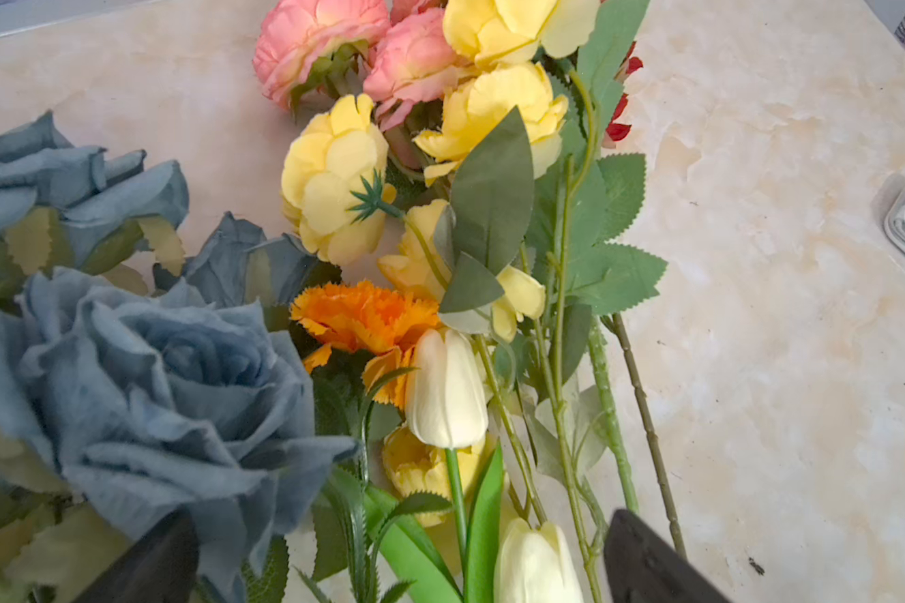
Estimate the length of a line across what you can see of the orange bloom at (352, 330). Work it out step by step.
Real size ~ 4.8 cm
Endpoints: (291, 313), (414, 347)
Apparent size = sqrt((414 - 291)**2 + (347 - 313)**2) = 128 px
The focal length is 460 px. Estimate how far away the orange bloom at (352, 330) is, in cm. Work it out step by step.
Distance = focal length * real size / apparent size = 460 * 4.8 / 128 = 17.2 cm
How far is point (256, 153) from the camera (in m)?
0.257
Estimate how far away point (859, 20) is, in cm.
40.3
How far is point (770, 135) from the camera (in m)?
0.339
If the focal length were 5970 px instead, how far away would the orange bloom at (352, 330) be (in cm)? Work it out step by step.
Distance = focal length * real size / apparent size = 5970 * 4.8 / 128 = 223.9 cm
